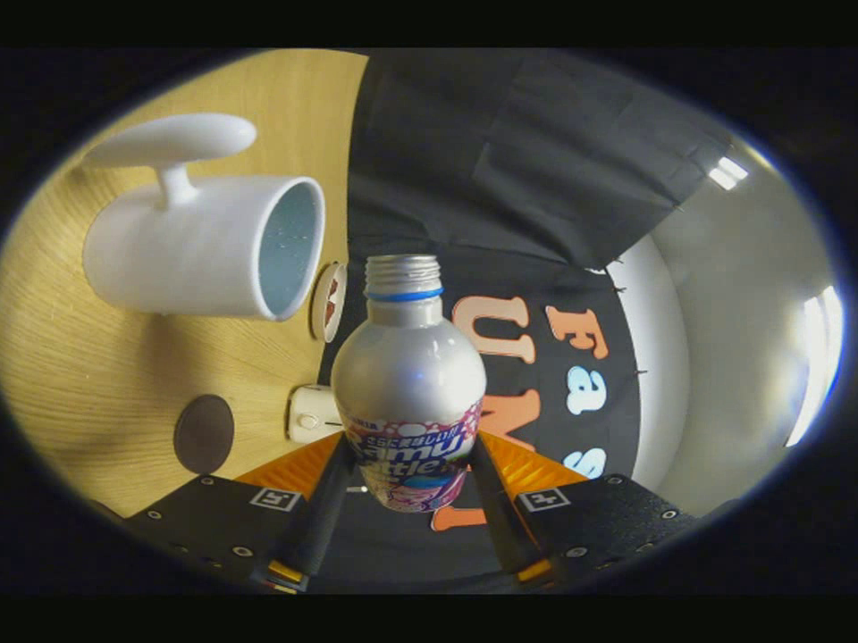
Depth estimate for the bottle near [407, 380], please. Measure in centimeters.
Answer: About 9.8cm from the camera.
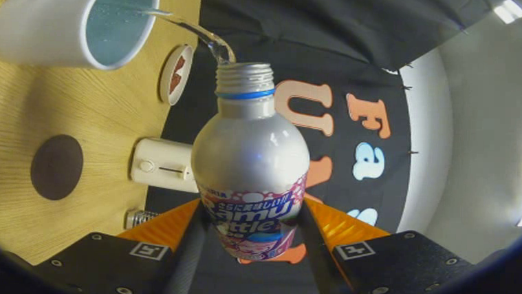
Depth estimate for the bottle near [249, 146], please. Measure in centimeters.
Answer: About 10.0cm from the camera.
